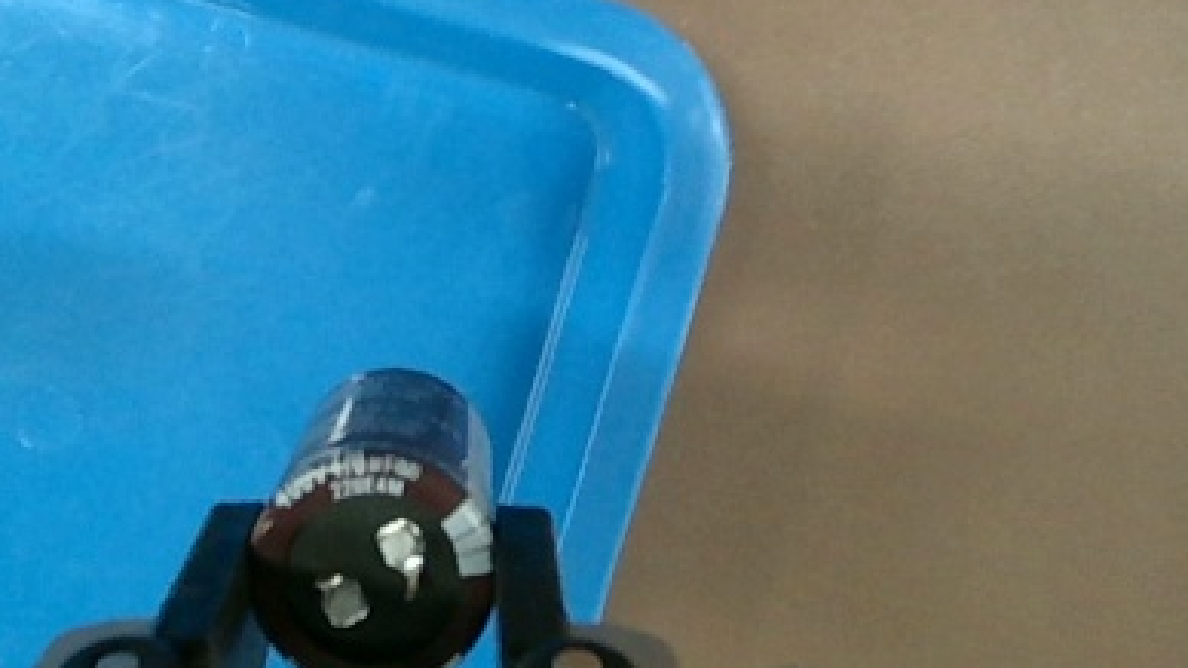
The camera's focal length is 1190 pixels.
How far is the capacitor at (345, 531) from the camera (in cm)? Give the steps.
True size ≈ 2.9 cm
Edge pixels: (252, 531), (491, 531)
Size in pixels = 491 - 252 = 239 px
Depth = focal length · true size / size in pixels = 1190 · 2.9 / 239 = 14.4 cm
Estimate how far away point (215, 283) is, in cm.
29.0
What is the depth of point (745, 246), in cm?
29.5
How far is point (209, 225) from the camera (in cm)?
28.8
